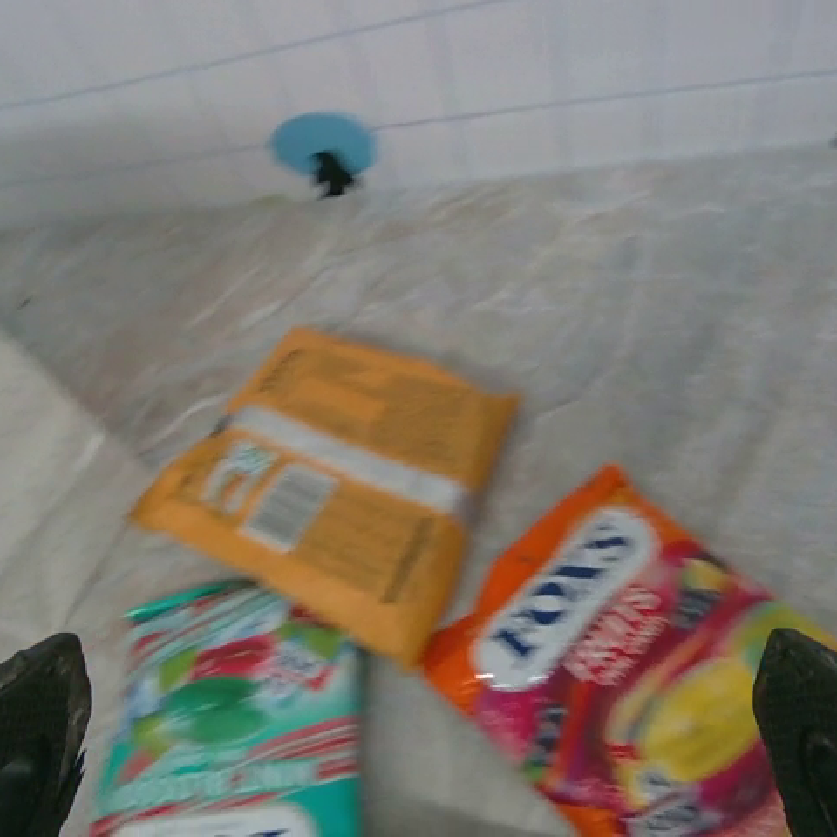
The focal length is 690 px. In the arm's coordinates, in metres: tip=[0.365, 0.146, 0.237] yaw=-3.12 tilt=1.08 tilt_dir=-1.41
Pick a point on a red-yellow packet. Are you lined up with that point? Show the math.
Red-yellow packet: pixel (665, 663)
Spot straight below the gripper: (565, 810)
Gap right in the image ~ 0.046 m
Gap up in the image ~ 0.049 m
Image right, in the arm's axes = (cos(yaw), sin(yaw)) = (cos(-3.12), sin(-3.12)) = (-1.000, -0.022)
Image up, in the arm's axes = (-sin(yaw), cos(yaw)) = (0.022, -1.000)
Move = gap right * image right + gap up * image up = 0.046 * (-1.000, -0.022) + 0.049 * (0.022, -1.000) = (-0.045, -0.050) m
Target = tip + move = (0.365, 0.146) + (-0.045, -0.050) = (0.320, 0.096) m
Distance to move = sqrt((-0.045)**2 + (-0.050)**2) = 0.067 m
Lined up (within 0.02 m)? 0.067 >= 0.02, so no
